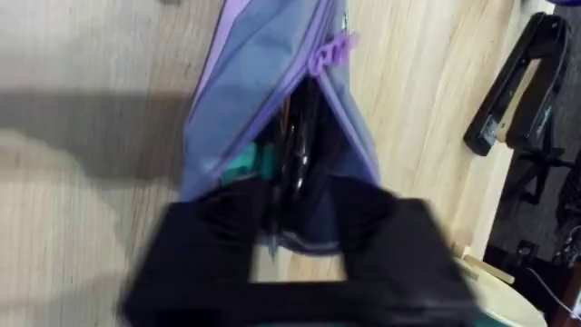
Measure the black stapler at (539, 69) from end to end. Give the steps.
Physical size ~ 15.6 cm
Opposite edges: (499, 140), (566, 24)
Size in the image = sqrt((566 - 499)**2 + (140 - 24)**2) = 134 px
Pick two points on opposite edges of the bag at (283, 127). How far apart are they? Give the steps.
Physical size ~ 10.7 cm
Opposite edges: (185, 127), (366, 127)
Size in the image = 366 - 185 = 181 px
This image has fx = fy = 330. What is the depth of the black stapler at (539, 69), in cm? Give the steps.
Depth = focal length * physical size / size in the image = 330 * 15.6 / 134 = 38.4 cm
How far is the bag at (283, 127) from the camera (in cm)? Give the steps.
Depth = focal length * physical size / size in the image = 330 * 10.7 / 181 = 19.5 cm
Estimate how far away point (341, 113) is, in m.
0.195
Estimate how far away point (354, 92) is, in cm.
29.7
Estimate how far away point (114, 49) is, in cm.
20.3
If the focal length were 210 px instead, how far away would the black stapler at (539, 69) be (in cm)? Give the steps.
Depth = focal length * physical size / size in the image = 210 * 15.6 / 134 = 24.4 cm
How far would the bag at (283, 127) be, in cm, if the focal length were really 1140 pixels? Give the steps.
Depth = focal length * physical size / size in the image = 1140 * 10.7 / 181 = 67.4 cm
